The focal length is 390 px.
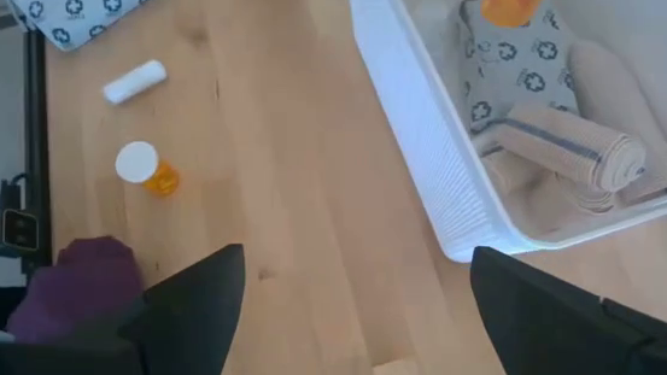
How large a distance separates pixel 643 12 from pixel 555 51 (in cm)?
9.7

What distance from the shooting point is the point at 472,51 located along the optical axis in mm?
463

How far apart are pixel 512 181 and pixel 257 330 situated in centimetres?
31.2

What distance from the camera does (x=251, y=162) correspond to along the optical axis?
468 millimetres

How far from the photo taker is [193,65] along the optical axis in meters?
0.517

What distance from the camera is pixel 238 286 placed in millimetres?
94

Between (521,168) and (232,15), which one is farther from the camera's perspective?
(232,15)

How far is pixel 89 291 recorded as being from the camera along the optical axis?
0.342 m

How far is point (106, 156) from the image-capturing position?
1.585ft

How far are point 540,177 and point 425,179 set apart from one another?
0.422ft

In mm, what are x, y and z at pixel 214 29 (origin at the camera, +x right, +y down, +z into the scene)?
(-164, -217, 534)

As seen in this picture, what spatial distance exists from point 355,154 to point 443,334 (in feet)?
0.713

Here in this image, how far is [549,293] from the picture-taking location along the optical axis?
76mm

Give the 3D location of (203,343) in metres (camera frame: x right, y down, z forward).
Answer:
(-0.024, 0.029, 0.072)

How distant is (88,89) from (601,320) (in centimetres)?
60.7

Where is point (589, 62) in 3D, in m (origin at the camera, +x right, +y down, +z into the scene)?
(0.285, -0.140, 0.439)

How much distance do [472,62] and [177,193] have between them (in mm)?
380

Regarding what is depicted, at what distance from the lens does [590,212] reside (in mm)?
361

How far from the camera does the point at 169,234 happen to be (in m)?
0.444
